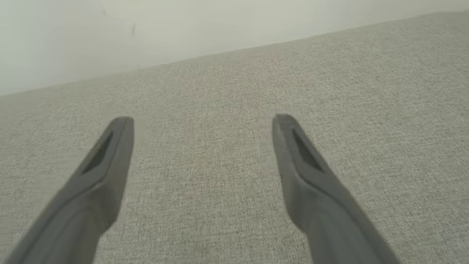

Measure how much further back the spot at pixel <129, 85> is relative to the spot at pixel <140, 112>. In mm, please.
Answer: 60 mm
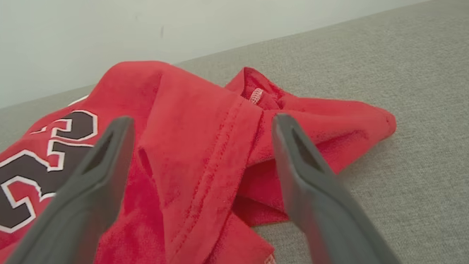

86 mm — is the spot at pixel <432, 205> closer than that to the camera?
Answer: no
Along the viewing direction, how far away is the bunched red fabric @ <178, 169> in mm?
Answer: 162 mm
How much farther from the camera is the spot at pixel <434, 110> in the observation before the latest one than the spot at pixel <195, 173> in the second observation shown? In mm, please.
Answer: 78 mm
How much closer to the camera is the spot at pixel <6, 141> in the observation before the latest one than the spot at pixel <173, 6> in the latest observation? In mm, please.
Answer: 257 mm
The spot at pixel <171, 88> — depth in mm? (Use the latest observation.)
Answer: 194 mm
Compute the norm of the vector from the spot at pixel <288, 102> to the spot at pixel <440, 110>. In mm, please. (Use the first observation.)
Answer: 104 mm
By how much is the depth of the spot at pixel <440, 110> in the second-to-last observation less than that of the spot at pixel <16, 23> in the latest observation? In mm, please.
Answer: 316 mm
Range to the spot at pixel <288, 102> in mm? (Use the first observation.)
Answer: 271 mm
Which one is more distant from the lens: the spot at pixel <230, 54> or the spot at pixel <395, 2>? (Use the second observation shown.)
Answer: the spot at pixel <395, 2>
